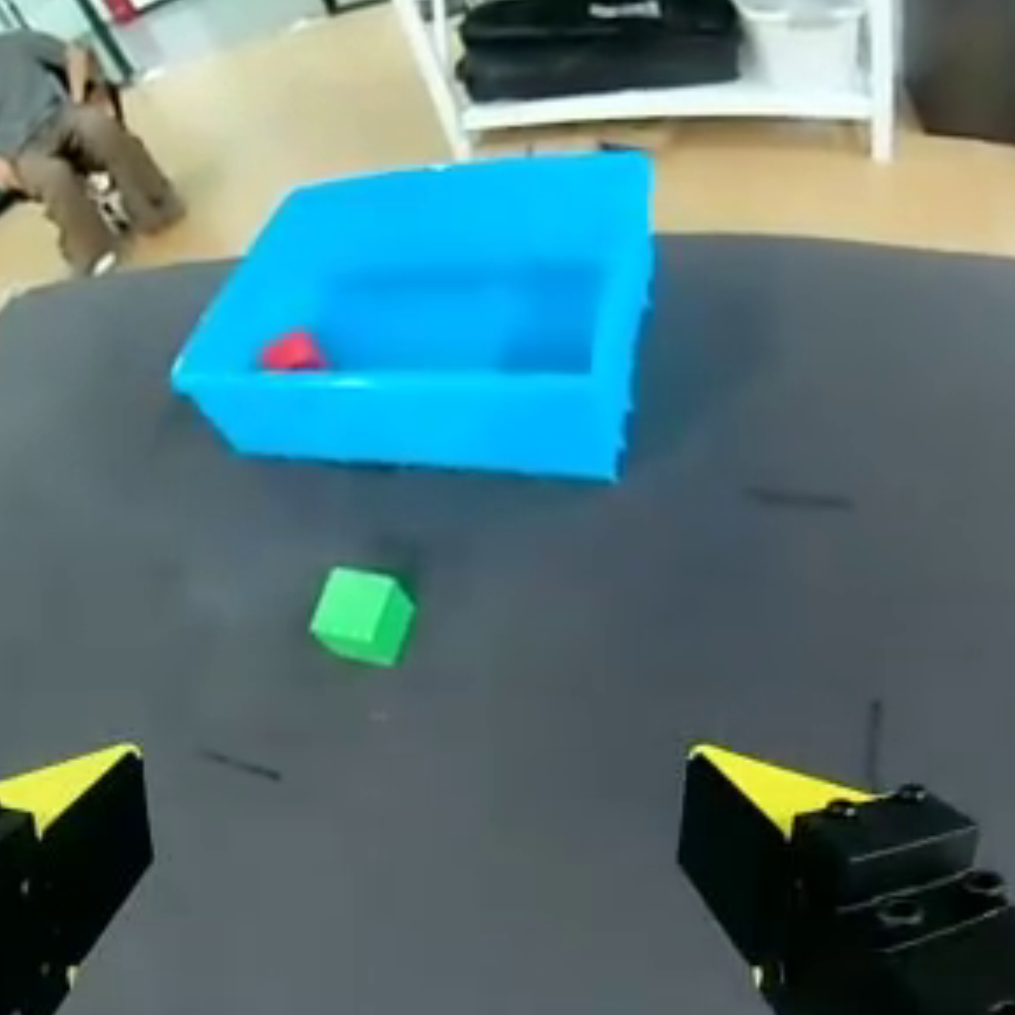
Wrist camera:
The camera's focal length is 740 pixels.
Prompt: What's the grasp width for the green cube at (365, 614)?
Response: about 4.0 centimetres

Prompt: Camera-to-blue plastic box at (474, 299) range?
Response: about 42.5 centimetres

